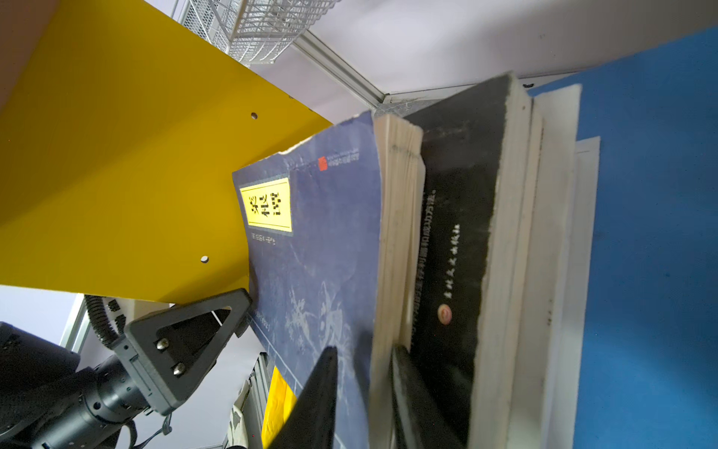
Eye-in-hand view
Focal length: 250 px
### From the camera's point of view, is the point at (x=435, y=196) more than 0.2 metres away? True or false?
False.

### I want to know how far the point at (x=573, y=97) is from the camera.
Around 10.5 centimetres.

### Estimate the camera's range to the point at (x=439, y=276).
Around 9.9 centimetres.

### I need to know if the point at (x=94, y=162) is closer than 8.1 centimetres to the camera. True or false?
False.

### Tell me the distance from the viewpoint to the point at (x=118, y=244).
Around 18.2 centimetres.

